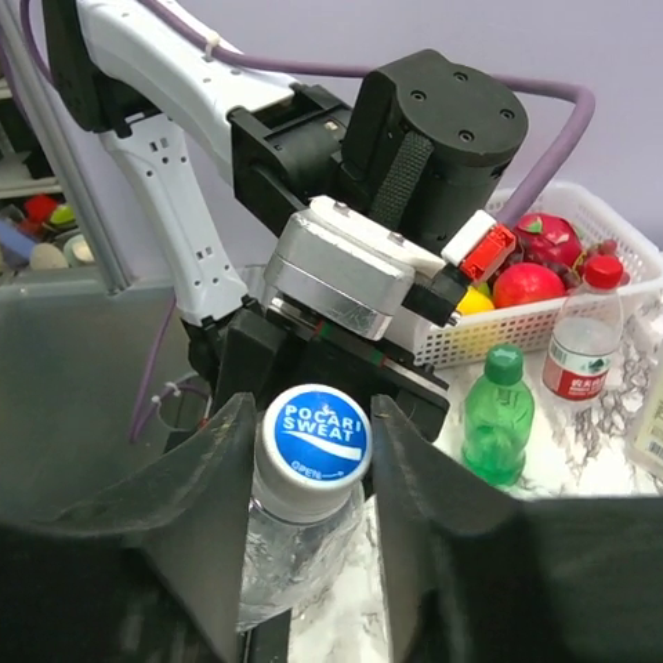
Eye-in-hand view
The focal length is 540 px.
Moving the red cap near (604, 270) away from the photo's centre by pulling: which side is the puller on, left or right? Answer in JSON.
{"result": "right"}
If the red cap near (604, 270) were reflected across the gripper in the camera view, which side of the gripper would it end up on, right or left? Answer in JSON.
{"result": "left"}
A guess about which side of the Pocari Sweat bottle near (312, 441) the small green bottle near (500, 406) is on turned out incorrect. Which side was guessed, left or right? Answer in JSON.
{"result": "left"}
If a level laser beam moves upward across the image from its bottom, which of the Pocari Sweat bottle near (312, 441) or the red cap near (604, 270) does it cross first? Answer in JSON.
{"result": "the Pocari Sweat bottle"}
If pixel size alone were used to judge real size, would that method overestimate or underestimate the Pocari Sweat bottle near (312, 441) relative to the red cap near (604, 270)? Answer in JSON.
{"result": "overestimate"}
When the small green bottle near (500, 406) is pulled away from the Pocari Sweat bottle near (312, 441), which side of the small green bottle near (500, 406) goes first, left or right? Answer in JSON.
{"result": "right"}
